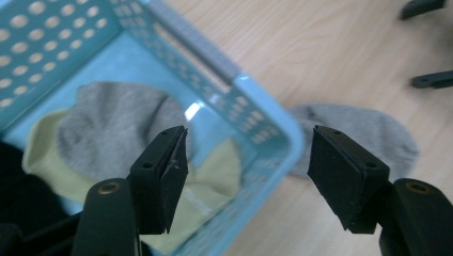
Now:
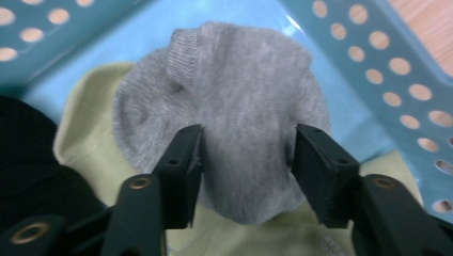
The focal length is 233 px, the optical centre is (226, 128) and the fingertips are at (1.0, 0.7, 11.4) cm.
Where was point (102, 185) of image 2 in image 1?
[56, 183]
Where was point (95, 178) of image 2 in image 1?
[51, 180]
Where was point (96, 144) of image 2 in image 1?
[51, 159]
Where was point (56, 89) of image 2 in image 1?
[22, 131]
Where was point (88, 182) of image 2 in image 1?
[46, 183]
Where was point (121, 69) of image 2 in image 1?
[61, 114]
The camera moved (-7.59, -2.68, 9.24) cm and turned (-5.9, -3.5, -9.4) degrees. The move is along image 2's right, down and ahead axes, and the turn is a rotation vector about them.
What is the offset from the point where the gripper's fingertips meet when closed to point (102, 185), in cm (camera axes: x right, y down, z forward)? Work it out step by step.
In image 1: (56, 183)
Lens distortion: small
Corrected for the turn = (56, 183) rotated by (5.9, 3.5, 9.4) degrees = (74, 131)
Shift in y = 131 - 185 = -54 px
Pixels from centre = 131 - 128 = 3 px
Depth = (focal length * move down - pixels from centre * move ahead) / shift = (233 * (-2.68) - 3 * 9.24) / (-54) = (-624.44 - 27.72) / (-54) = -652.16 / (-54) = 12.1 cm
Right of the camera = (x - centre x) * depth / focal length = (102 - 226) * 12.1 / 233 = -6.4 cm
Down from the camera = (y - centre y) * depth / focal length = (185 - 128) * 12.1 / 233 = 3.0 cm
Offset = (right, down, depth) - fingertips = (-6.4, 3.0, 12.1) - (1.0, 0.7, 11.4) = (-7.4, 2.3, 0.7) cm
If I closed now, would that point be between the fingertips? no
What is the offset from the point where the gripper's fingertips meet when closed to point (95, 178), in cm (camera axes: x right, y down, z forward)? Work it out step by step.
In image 1: (51, 180)
Lens distortion: small
Corrected for the turn = (51, 180) rotated by (5.9, 3.5, 9.4) degrees = (70, 127)
Shift in y = 127 - 178 = -51 px
Pixels from centre = 127 - 128 = -1 px
Depth = (focal length * move down - pixels from centre * move ahead) / shift = (233 * (-2.68) - (-1) * 9.24) / (-51) = (-624.44 - (-9.24)) / (-51) = -615.2 / (-51) = 12.1 cm
Right of the camera = (x - centre x) * depth / focal length = (95 - 226) * 12.1 / 233 = -6.8 cm
Down from the camera = (y - centre y) * depth / focal length = (178 - 128) * 12.1 / 233 = 2.6 cm
Offset = (right, down, depth) - fingertips = (-6.8, 2.6, 12.1) - (1.0, 0.7, 11.4) = (-7.8, 1.9, 0.7) cm
If I closed now, would that point be between the fingertips? no
